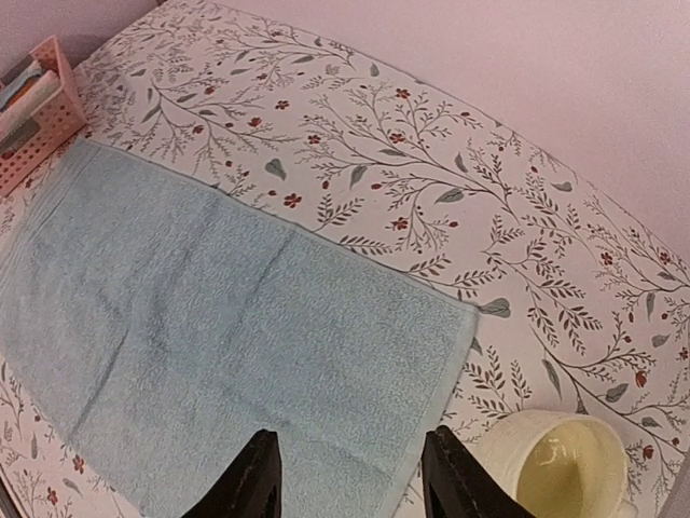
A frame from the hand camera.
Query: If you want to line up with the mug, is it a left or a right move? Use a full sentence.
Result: The mug lies to the gripper's right.
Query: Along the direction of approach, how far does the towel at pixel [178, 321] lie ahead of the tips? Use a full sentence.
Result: Measured along the approach axis, the fingertips are short of the towel at pixel [178, 321] by 196 mm.
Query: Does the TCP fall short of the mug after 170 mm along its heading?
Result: No.
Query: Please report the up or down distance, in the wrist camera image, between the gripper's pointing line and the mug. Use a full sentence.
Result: The vertical component of the mug's offset from the gripper axis, in the wrist image, is 164 mm down.
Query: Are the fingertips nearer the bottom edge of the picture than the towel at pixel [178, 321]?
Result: Yes.
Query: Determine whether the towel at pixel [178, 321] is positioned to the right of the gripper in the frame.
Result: No.
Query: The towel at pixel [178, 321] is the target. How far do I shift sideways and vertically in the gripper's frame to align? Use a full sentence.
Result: In the tool frame, pointing the fingers straight at the towel at pixel [178, 321] calls for a shift of 156 mm left and 99 mm down.
